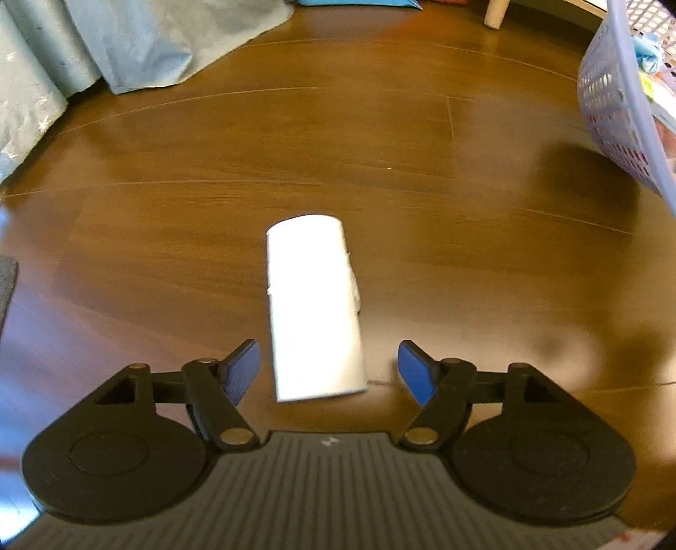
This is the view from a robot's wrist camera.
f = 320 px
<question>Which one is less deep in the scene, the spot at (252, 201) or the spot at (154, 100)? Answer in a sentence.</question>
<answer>The spot at (252, 201) is closer.</answer>
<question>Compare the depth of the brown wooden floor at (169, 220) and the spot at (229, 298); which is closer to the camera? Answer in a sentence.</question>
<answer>The closer one is the spot at (229, 298).</answer>
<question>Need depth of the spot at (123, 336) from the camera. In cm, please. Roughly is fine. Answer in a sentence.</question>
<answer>I'd say 20 centimetres.</answer>
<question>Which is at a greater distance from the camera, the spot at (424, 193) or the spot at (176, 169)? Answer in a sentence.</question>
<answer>That's the spot at (176, 169).</answer>
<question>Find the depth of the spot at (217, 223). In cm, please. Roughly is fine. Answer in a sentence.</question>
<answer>It's roughly 22 centimetres from the lens.</answer>
